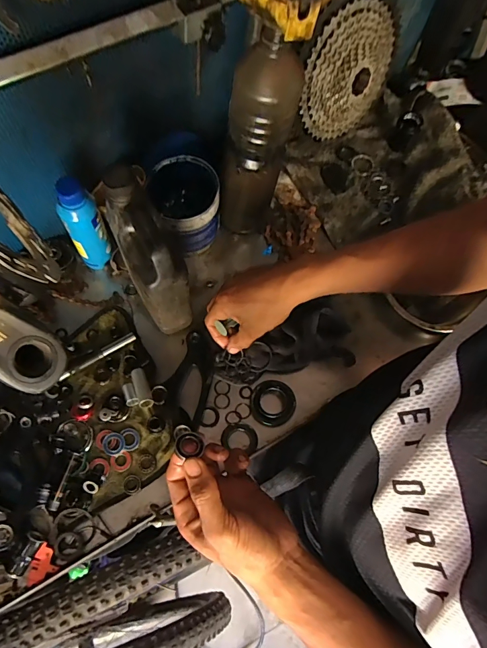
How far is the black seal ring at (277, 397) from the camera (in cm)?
51.7
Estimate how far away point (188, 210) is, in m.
0.522
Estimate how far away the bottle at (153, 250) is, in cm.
48.1
